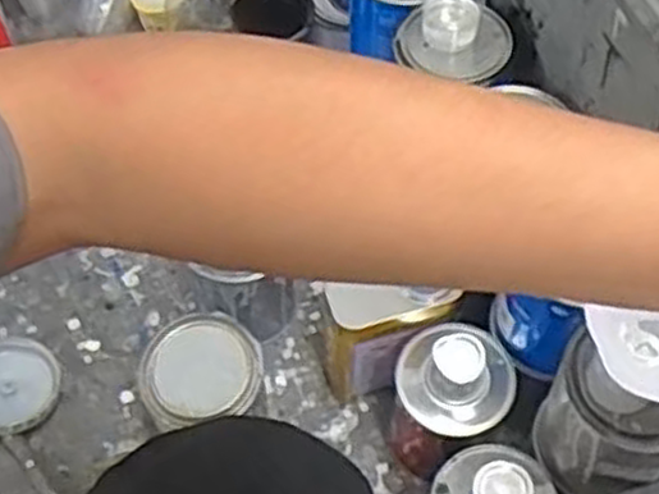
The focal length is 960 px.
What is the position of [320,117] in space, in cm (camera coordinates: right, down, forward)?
(-0.3, -3.8, 28.1)

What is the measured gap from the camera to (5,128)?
0.925 ft

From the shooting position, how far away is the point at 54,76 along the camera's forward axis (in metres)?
0.289

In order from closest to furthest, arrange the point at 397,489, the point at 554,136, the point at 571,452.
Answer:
the point at 554,136 < the point at 571,452 < the point at 397,489

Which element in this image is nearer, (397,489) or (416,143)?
(416,143)

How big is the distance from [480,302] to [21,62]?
589 millimetres

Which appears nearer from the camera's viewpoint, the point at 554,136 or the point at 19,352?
the point at 554,136

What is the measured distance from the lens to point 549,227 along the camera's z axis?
10.82 inches

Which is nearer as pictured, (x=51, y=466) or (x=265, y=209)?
(x=265, y=209)

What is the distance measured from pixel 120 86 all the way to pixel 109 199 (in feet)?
0.114

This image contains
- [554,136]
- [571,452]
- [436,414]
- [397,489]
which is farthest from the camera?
[397,489]

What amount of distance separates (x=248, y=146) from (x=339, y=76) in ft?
0.113

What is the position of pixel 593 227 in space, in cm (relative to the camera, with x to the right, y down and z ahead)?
(7.5, -0.6, 27.1)

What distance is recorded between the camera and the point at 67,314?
40.34 inches

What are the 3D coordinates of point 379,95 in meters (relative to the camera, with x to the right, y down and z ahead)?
(0.015, -0.045, 0.284)

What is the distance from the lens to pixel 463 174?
0.276 meters

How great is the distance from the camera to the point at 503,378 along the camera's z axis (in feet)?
2.703

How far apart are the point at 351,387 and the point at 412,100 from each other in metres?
0.678

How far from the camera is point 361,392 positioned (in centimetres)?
93.9

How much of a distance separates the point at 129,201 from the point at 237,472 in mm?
375

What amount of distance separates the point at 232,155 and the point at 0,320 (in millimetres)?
803

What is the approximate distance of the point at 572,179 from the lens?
27.1 centimetres

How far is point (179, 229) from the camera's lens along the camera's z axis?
11.86 inches
